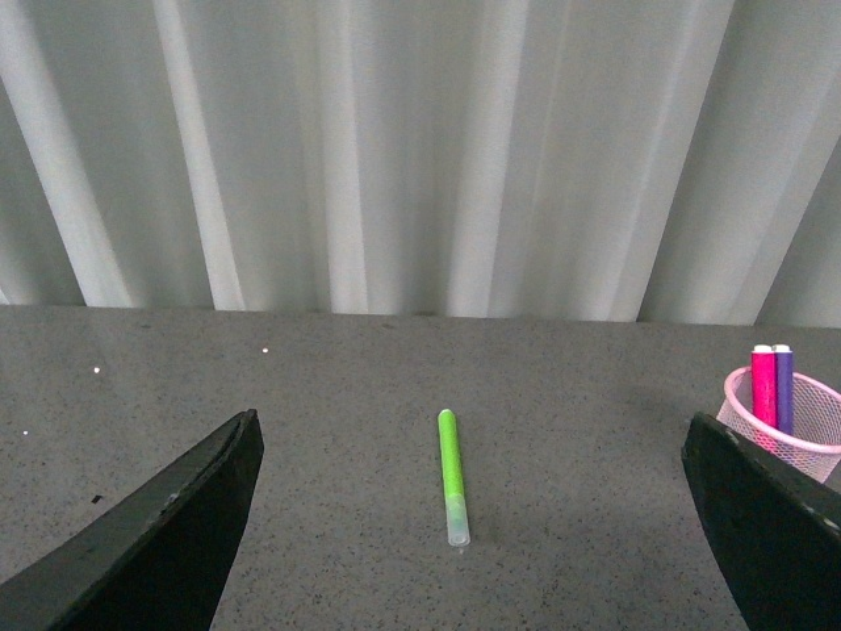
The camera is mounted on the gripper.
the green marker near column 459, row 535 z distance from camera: 38.3 centimetres
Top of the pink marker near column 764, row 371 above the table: 12.2 centimetres
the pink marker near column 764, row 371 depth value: 39.3 centimetres
